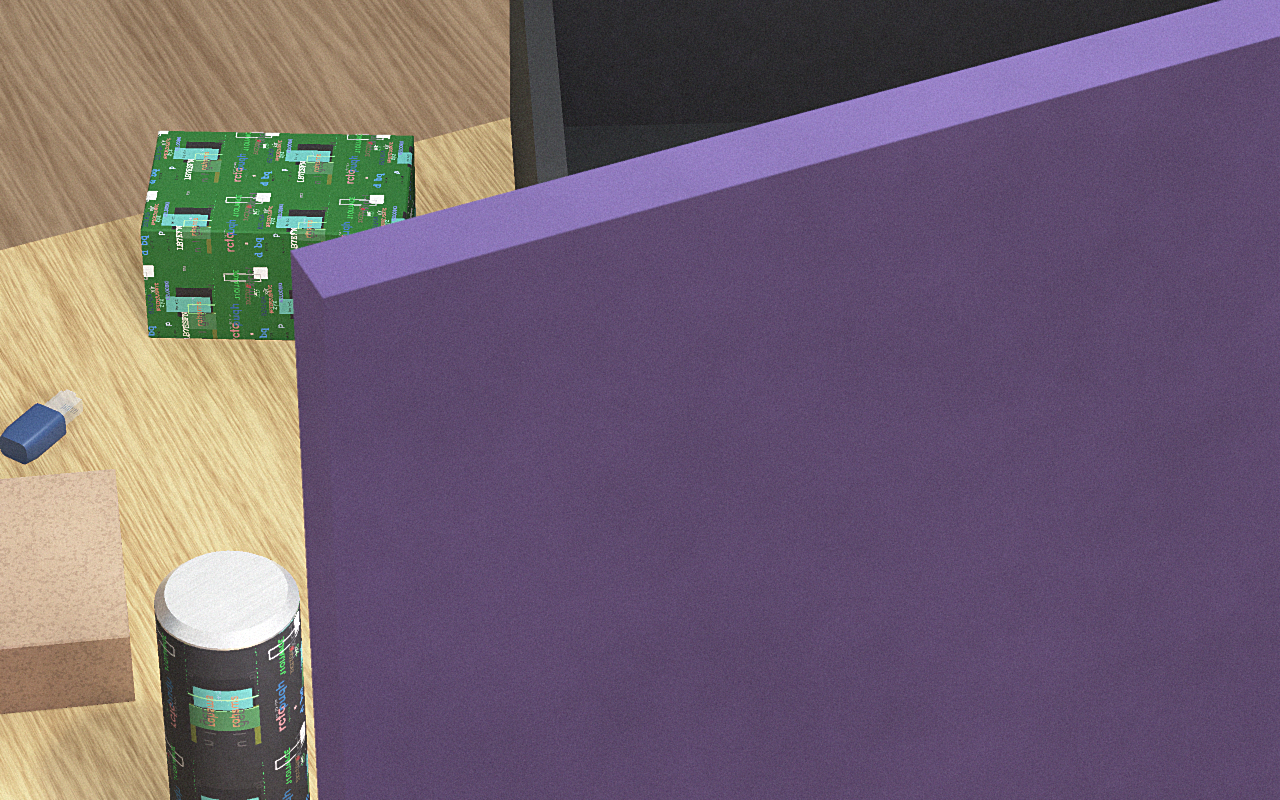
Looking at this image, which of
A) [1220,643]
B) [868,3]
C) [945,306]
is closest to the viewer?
[945,306]

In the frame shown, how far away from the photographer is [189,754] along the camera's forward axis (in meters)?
1.436

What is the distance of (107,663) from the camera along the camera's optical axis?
154.6 cm

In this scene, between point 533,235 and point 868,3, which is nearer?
point 533,235

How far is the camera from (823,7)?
6.044 feet

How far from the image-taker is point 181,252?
171.5 cm

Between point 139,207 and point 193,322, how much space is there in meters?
1.298

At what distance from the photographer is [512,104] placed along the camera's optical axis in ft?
6.045

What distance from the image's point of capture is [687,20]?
184.2cm

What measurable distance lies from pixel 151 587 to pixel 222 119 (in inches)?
60.42

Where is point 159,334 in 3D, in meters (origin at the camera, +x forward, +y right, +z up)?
(1.744, -0.217, 0.030)

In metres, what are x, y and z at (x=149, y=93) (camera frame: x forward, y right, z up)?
(3.141, -0.398, 0.249)

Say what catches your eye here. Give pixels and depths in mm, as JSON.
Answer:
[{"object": "plug", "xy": [40, 427], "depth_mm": 1675}]

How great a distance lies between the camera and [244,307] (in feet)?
5.689

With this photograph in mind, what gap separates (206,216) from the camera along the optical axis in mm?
1716

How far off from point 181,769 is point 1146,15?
0.668 m

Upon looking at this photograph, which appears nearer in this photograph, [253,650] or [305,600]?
[253,650]

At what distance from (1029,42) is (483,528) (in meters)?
0.964
